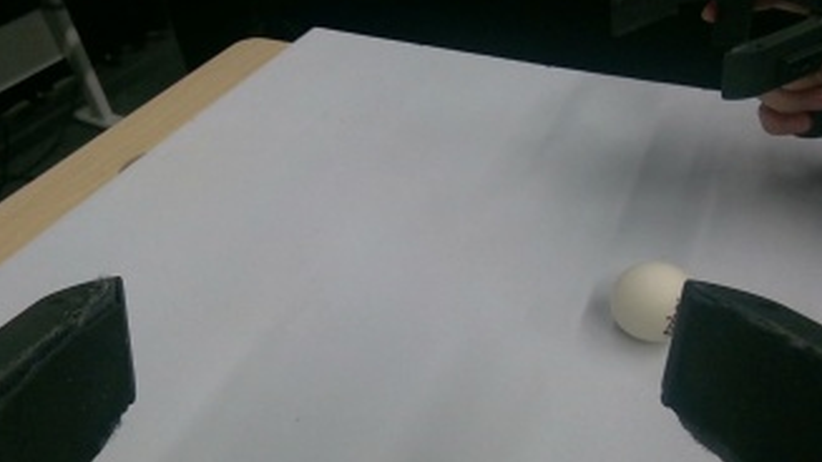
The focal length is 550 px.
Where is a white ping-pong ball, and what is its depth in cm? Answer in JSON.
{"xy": [647, 290], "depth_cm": 26.2}
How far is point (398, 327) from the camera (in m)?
0.305
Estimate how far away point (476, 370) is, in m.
0.282
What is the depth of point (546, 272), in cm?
32.4
